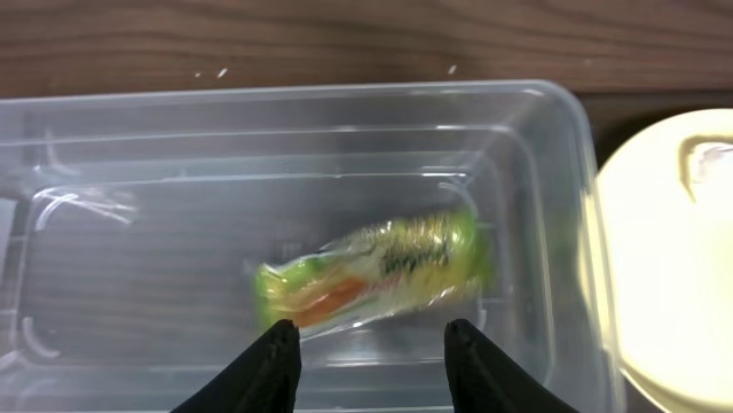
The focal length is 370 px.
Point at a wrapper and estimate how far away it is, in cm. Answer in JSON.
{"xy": [406, 265], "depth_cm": 21.7}
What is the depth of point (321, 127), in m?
0.233
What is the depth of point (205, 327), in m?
0.229
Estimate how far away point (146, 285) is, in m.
0.235
